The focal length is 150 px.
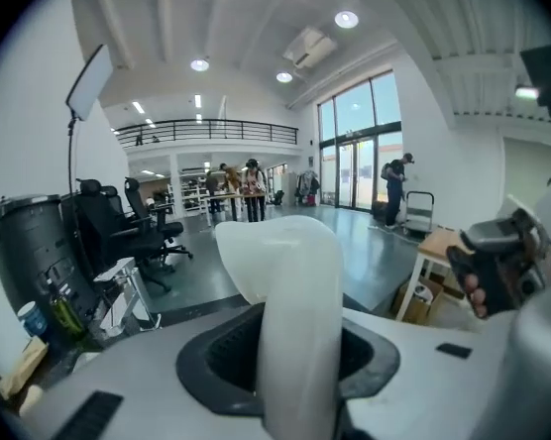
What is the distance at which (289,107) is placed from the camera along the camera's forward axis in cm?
620.0

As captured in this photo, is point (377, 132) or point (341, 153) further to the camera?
point (341, 153)

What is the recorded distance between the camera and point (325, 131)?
5546 millimetres

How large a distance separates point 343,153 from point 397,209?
3.27 m

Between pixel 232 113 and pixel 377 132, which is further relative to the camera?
pixel 232 113

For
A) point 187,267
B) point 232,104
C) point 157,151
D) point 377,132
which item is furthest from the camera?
point 232,104

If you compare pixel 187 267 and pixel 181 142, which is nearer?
pixel 187 267

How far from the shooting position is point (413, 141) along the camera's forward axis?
243.6cm

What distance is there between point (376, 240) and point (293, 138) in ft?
20.20

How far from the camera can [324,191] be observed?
20.487ft

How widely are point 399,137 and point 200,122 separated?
6.89 metres

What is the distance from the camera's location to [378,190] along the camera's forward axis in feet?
13.44

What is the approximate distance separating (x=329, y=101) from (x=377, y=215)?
4922 millimetres

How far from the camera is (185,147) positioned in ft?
16.01

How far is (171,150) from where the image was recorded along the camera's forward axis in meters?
4.66

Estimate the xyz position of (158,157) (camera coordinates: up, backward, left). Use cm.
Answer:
(233.9, -454.6, 426.6)

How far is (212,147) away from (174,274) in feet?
17.43

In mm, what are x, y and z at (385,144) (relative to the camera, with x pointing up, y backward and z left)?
(2348, -3587, -3247)

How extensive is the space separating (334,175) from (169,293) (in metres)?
6.12

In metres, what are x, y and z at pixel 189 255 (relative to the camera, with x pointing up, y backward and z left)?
(-0.472, -1.903, 1.198)

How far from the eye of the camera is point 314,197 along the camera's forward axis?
6.29m

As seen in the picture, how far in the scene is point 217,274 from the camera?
150.7cm

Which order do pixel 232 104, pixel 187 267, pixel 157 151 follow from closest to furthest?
1. pixel 187 267
2. pixel 157 151
3. pixel 232 104
